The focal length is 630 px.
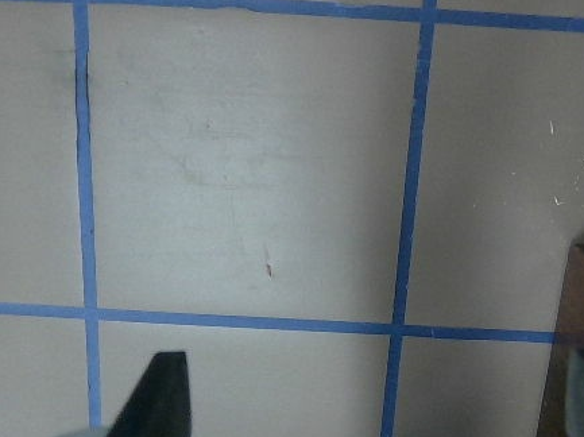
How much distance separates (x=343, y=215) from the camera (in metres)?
0.467

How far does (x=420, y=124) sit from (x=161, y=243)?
0.691 feet

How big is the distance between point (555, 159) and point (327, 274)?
18.8 cm

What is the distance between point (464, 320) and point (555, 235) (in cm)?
9.4

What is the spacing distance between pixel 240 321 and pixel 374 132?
7.04 inches

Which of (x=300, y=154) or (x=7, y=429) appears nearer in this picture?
(x=300, y=154)

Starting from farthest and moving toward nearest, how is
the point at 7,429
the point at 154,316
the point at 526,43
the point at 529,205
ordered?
the point at 7,429, the point at 154,316, the point at 529,205, the point at 526,43

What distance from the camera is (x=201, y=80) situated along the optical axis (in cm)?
44.4

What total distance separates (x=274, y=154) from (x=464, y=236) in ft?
0.506

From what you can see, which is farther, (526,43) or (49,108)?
(49,108)

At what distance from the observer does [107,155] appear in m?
0.464

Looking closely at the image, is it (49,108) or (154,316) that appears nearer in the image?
(49,108)

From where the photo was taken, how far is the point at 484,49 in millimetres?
427

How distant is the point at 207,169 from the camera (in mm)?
462

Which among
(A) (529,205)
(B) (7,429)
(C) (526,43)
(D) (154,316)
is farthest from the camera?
(B) (7,429)

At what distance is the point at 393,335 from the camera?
1.616 feet

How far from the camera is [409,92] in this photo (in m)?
0.439

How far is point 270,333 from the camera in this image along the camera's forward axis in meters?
0.498

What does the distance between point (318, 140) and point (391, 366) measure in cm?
19.0

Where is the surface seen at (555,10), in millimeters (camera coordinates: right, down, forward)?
(180, -143, 417)

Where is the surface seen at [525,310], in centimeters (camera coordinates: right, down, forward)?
(18.1, 7.2, 48.0)

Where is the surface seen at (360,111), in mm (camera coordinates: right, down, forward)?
(49, -76, 444)

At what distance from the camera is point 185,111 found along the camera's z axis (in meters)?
0.451
